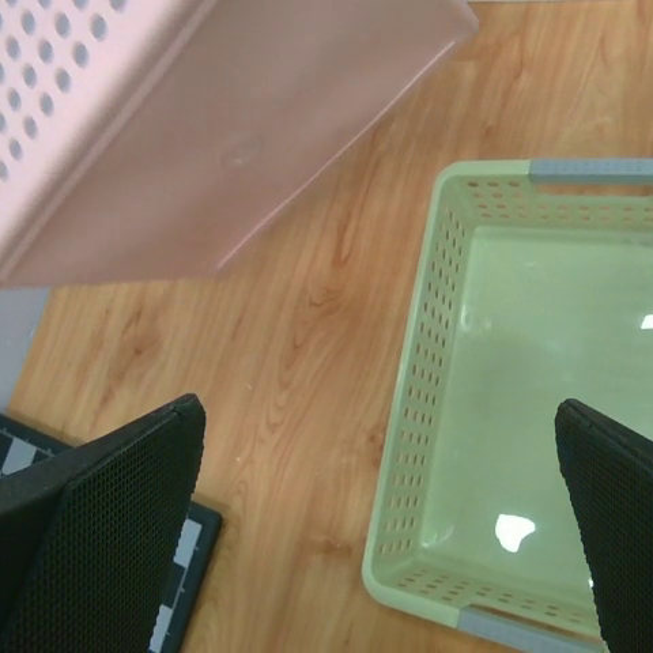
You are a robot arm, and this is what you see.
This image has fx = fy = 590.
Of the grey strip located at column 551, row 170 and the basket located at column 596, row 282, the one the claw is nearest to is the grey strip.
